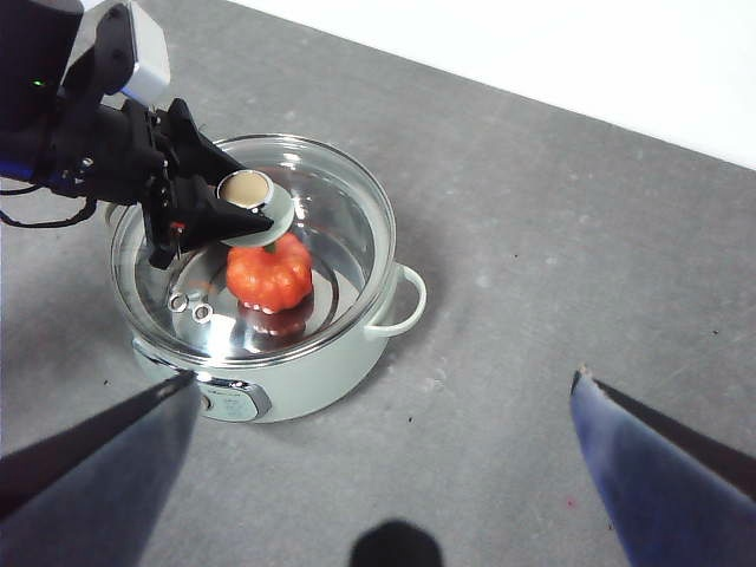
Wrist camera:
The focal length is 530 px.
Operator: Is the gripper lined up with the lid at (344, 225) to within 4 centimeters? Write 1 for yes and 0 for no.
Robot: 0
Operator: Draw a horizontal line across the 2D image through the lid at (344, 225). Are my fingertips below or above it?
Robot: In the 2D image, the fingertips are below the lid at (344, 225).
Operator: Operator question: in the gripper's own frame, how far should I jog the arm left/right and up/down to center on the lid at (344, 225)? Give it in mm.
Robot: In the gripper's own frame, pointing the fingers straight at the lid at (344, 225) calls for a shift of 42 millimeters to the left and 67 millimeters down.
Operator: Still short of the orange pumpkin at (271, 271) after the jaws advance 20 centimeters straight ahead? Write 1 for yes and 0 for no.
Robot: 1
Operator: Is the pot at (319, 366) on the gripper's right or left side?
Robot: It's left for the pot at (319, 366).
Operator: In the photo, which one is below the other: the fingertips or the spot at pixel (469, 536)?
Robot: The spot at pixel (469, 536) appears below the fingertips in the photo.
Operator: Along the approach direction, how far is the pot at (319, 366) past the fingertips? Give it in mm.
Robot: I'd say 256 millimeters.
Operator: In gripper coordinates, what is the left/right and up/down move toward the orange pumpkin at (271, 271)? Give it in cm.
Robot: You'd move 10.3 centimeters to the left and 9.0 centimeters down.
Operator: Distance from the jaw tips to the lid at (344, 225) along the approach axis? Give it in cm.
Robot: 40.3 centimeters ahead.
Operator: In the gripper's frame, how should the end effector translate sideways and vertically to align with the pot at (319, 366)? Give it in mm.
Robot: To line the gripper up with the pot at (319, 366) in its own frame, it should move 54 millimeters to the left and 145 millimeters down.
